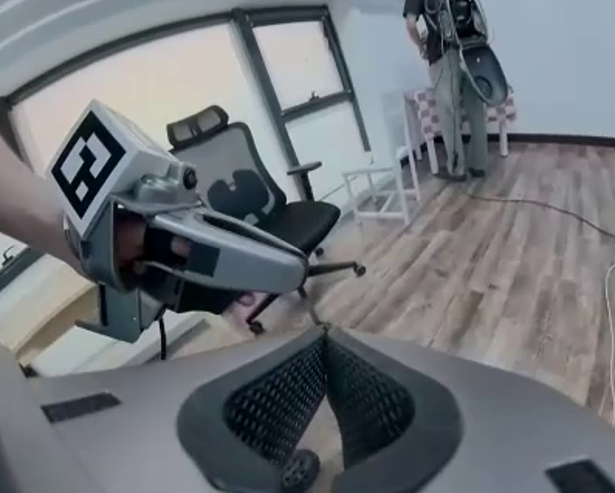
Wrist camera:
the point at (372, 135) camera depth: 7 ft
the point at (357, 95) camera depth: 6 ft
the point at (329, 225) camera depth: 3 ft
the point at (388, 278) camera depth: 4 ft
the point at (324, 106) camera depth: 6 ft
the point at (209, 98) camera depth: 5 ft
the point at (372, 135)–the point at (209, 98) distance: 5 ft
